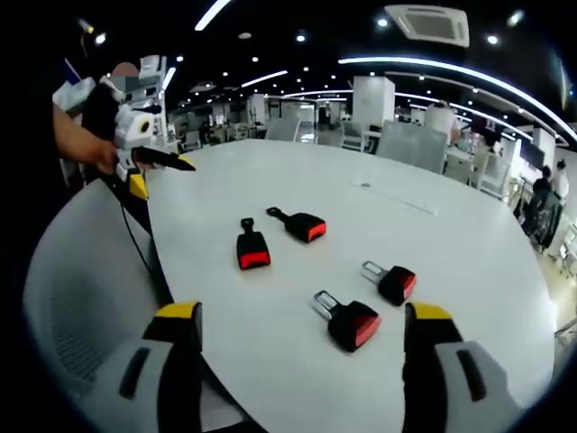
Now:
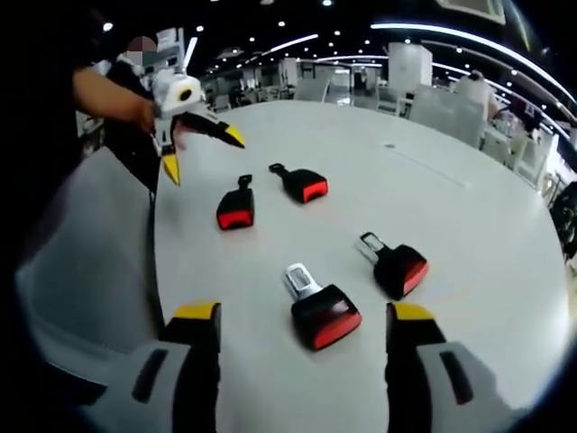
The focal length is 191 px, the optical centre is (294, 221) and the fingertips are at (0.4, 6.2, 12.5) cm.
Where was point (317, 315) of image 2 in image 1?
[350, 323]
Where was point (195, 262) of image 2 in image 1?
[223, 299]
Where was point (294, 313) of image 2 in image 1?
[329, 326]
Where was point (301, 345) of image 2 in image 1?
[340, 349]
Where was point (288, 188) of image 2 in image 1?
[291, 230]
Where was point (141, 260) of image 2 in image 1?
[155, 301]
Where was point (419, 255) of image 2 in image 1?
[409, 271]
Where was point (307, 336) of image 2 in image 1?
[344, 341]
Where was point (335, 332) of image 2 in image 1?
[365, 334]
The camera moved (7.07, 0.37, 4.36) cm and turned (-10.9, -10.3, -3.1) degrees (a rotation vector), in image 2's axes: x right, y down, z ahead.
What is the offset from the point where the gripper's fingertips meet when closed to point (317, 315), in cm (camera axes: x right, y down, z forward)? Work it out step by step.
Same point in image 1: (350, 323)
Lens distortion: too large to triangulate
Estimated depth ≈ 14.0 cm
Right of the camera ≈ 1.9 cm
Down from the camera ≈ 7.7 cm
From the fingertips = (right, down, depth) - fingertips = (1.9, 7.7, 14.0) - (0.4, 6.2, 12.5) = (1.5, 1.5, 1.5) cm
Would closing now pinch that exact spot? maybe
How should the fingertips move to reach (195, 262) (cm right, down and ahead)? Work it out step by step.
Same point in image 1: (223, 299)
Lens distortion: large, but it mostly cancels out here
Corrected for the turn = (223, 299) rotated by (10.9, 10.3, 3.1) degrees = (260, 254)
Disparity in x = 260 - 195 = 65 px
Pixels from centre = 260 - 294 = -34 px
Depth = (focal length * move right - pixels from centre * move ahead) / disparity = (191 * 7.07 - (-34) * 4.36) / 65 = (1350.37 - (-148.24)) / 65 = 1498.61 / 65 = 23.1 cm
Right of the camera ≈ -13.6 cm
Down from the camera ≈ 5.6 cm
From the fingertips = (right, down, depth) - fingertips = (-13.6, 5.6, 23.1) - (0.4, 6.2, 12.5) = (-14.0, -0.6, 10.6) cm
Would closing now pinch that exact spot? no
